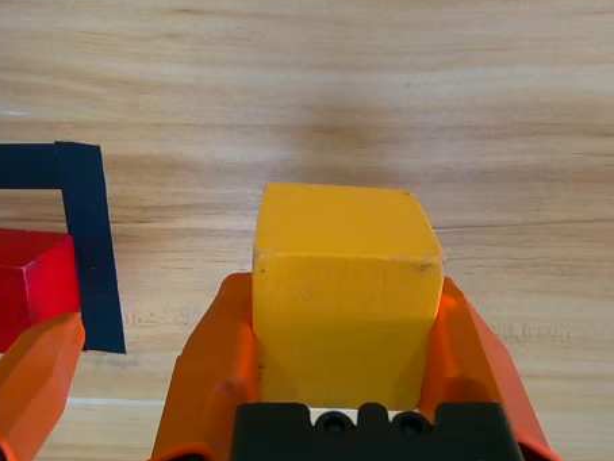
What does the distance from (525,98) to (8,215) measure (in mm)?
228

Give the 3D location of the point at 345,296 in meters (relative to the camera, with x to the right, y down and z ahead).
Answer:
(0.008, 0.014, 0.113)

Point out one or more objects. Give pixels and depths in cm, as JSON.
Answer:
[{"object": "red cube", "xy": [0, 285], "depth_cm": 20.5}]

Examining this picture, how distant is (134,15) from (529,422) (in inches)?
7.79

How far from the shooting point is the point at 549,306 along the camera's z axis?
0.789ft

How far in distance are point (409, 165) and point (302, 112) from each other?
0.162 feet

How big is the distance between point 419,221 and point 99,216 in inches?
6.39

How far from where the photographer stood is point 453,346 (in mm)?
108

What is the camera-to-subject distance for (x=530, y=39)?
20.6 cm

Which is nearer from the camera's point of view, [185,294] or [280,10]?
[280,10]

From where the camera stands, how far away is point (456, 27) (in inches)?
8.10

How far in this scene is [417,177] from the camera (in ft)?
0.737

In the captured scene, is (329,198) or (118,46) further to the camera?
(118,46)

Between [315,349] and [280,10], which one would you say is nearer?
[315,349]

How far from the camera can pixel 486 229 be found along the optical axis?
9.06 inches

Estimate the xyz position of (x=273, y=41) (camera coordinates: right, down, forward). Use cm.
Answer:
(-1.3, -7.4, 21.0)

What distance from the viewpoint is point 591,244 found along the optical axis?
23.0 centimetres

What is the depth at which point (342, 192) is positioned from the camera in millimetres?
139
